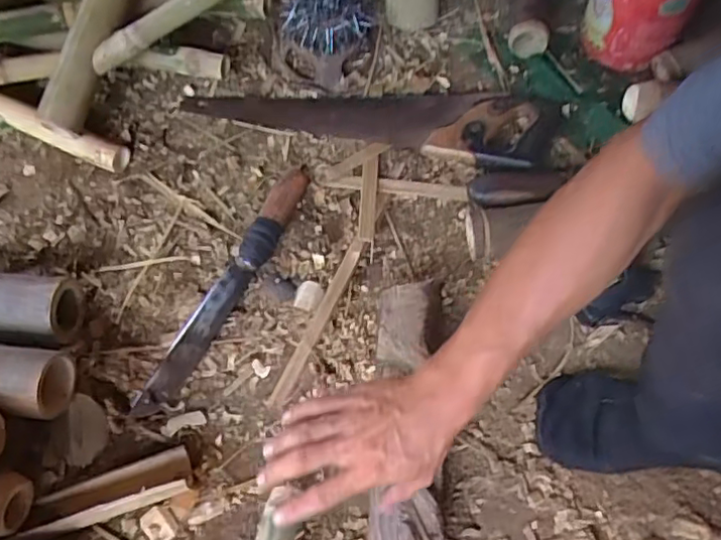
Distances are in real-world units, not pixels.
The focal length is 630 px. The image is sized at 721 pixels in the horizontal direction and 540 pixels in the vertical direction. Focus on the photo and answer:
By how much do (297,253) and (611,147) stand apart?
427 mm

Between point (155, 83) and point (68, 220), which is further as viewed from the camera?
point (155, 83)

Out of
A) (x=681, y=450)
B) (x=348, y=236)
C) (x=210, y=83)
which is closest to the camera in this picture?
(x=681, y=450)

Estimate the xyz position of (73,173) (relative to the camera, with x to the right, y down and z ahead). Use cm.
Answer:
(-38.7, -13.0, 84.3)

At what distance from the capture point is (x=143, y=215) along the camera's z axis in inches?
32.43

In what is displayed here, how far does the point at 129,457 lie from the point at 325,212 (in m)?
0.37

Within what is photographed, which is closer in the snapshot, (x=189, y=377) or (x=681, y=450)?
(x=681, y=450)

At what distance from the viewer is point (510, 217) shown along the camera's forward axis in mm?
727

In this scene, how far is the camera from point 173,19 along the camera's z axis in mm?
830

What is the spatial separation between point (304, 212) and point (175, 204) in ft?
0.56

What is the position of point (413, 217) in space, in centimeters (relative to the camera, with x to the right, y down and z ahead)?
(6.7, -6.7, 79.0)

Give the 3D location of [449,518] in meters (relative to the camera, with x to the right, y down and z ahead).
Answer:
(0.090, 0.251, 0.633)

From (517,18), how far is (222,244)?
505 mm

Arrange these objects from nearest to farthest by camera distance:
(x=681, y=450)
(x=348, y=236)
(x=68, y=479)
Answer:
(x=681, y=450) < (x=68, y=479) < (x=348, y=236)

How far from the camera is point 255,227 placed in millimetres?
762

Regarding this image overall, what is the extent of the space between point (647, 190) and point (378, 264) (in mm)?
380

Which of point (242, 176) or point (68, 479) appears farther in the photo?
point (242, 176)

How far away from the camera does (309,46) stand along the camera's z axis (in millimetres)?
854

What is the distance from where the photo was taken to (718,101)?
0.37m

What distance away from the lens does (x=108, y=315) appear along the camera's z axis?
0.75 meters

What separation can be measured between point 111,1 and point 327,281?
1.582ft

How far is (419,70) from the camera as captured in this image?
2.939 feet

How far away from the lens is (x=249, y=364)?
0.71m
